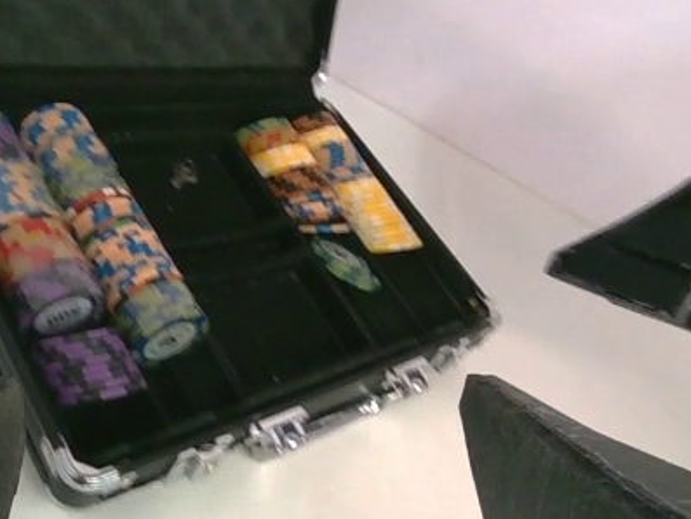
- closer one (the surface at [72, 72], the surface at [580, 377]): the surface at [72, 72]
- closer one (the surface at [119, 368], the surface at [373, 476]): the surface at [119, 368]
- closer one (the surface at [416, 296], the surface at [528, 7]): the surface at [416, 296]
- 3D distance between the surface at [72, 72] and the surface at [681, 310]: 0.32 m
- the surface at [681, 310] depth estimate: 0.33 m
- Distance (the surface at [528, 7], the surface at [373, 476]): 0.39 m
